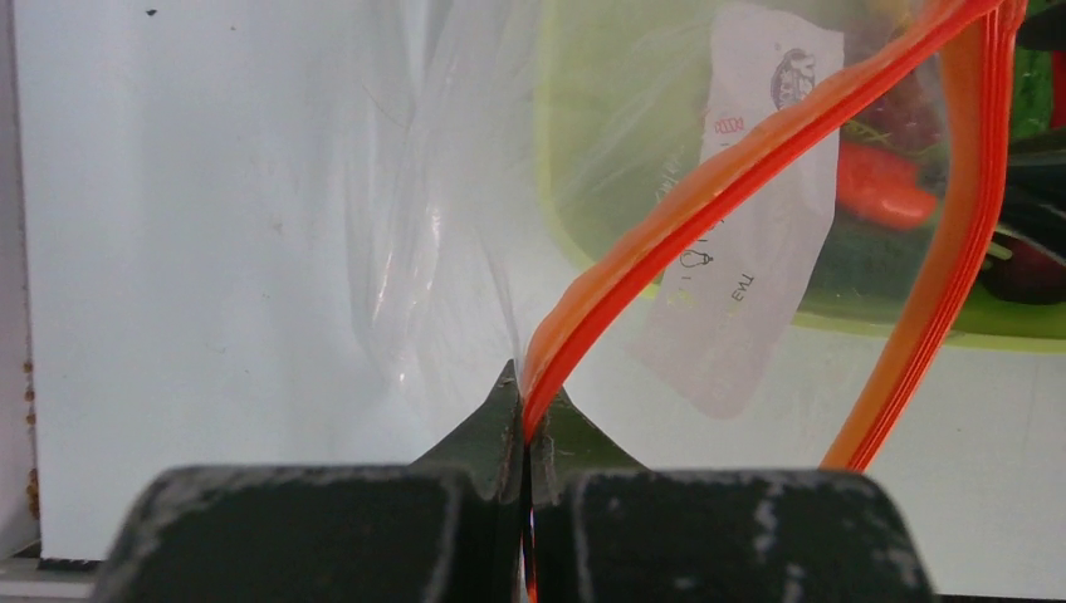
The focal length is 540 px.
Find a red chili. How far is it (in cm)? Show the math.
Location: (879, 194)
Edge pixels: (872, 221), (895, 156)
Apparent size = √((895 − 872)² + (221 − 156)²) = 69 px
Real size ≈ 3.8 cm
Depth = focal length × real size ÷ apparent size = 540 × 3.8 ÷ 69 = 29.7 cm
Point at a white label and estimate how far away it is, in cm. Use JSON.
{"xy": [700, 358], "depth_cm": 35.4}
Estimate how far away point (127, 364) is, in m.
0.362
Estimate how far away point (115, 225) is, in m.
0.355
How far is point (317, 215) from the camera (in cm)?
35.2
